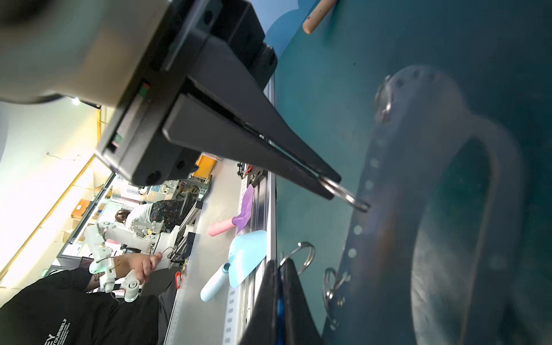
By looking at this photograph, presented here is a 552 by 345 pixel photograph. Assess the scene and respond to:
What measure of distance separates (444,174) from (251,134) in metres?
0.135

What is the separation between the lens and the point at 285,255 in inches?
9.62

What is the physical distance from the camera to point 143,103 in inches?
2.86

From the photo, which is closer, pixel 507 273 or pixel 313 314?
pixel 507 273

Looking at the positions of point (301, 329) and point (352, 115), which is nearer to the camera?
point (301, 329)

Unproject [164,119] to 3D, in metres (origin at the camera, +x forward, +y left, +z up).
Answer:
(0.072, 0.042, 0.013)

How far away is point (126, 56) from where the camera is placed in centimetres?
7.0

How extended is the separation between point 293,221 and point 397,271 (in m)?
0.136

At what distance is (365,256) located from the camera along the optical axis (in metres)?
0.155

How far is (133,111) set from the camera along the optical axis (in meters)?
0.073

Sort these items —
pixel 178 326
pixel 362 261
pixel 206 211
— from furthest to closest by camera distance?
pixel 206 211 → pixel 178 326 → pixel 362 261

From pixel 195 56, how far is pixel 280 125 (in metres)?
0.039

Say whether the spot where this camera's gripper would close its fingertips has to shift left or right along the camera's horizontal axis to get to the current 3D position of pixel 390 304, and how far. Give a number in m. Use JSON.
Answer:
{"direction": "right", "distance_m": 0.076}

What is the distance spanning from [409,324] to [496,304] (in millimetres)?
46

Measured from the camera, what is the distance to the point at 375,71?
220mm

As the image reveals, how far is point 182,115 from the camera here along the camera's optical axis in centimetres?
7.0

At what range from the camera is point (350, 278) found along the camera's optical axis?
15.9cm

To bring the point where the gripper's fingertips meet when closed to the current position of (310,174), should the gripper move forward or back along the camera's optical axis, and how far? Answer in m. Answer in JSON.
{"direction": "back", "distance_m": 0.018}

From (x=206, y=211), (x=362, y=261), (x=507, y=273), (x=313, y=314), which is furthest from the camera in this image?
(x=206, y=211)

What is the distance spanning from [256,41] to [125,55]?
2.61 inches

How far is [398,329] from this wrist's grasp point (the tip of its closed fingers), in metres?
0.096

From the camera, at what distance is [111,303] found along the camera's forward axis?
0.741 m

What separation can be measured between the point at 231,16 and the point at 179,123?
0.058m

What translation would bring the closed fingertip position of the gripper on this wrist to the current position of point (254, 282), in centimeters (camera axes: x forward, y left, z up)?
(18.3, 3.3, -11.7)

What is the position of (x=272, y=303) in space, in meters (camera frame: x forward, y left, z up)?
(0.066, 0.002, -0.047)

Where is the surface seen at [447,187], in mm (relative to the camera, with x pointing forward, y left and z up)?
(126, -110, -18)

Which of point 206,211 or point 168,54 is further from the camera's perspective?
point 206,211
